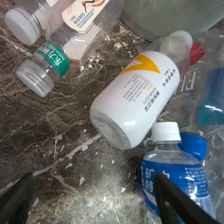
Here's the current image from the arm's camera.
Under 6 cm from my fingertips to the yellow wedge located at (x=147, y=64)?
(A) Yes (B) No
(B)
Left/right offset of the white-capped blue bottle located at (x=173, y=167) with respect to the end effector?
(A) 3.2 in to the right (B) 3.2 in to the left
(A)
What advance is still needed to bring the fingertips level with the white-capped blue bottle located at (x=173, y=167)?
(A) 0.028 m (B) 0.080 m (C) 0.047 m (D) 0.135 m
(A)
